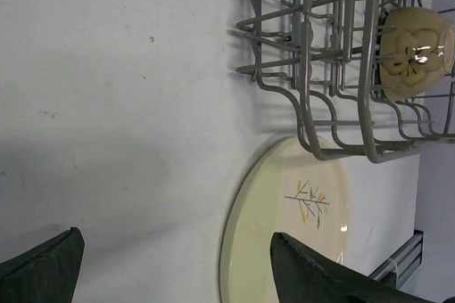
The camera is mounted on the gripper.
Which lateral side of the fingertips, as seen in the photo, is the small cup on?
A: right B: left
A
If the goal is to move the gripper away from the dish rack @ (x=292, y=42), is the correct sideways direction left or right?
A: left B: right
A
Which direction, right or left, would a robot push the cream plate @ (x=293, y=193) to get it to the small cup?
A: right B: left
A
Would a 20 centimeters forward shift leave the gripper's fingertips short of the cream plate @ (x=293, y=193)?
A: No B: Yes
A
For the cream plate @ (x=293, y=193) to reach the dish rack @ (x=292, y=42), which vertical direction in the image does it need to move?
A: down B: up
B
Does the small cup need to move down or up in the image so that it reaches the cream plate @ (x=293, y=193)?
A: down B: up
A
